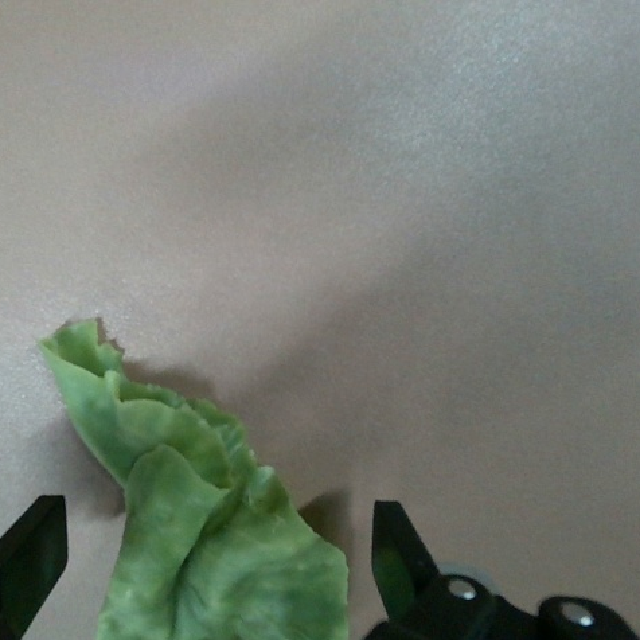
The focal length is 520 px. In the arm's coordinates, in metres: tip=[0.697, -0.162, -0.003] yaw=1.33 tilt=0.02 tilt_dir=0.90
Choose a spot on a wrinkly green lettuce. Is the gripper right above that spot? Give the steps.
Wrinkly green lettuce: at (219, 565)
Going straight down, the gripper lands at: (220, 525)
Gap right in the picture ≈ 0.000 m
Gap up in the picture ≈ -0.004 m
Picture right, in the arm's axes = (cos(yaw), sin(yaw)) = (cos(1.33), sin(1.33)) = (0.238, 0.971)
Picture up, in the arm's axes = (-sin(yaw), cos(yaw)) = (-0.971, 0.238)
Move = gap right × picture right + gap up × picture up = 0.000 × (0.238, 0.971) + (-0.004) × (-0.971, 0.238) = (0.004, -0.001) m
Target = tip + move = (0.697, -0.162) + (0.004, -0.001) = (0.701, -0.163) m
Length of the move = √(0.004² + (-0.001)²) = 0.004 m
Lined up (within 0.02 m)? 0.004 < 0.02, so yes
